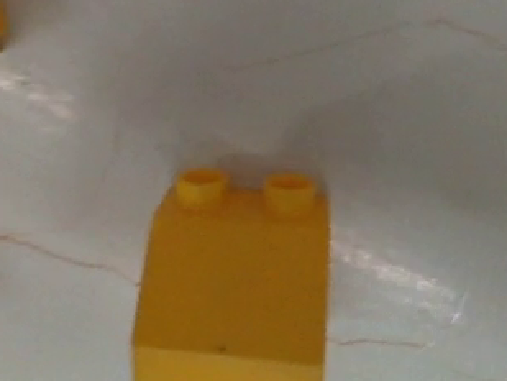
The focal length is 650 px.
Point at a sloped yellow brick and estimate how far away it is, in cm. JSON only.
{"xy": [233, 299], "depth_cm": 10.7}
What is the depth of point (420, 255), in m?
0.125
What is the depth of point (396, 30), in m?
0.112
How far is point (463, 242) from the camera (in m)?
0.123
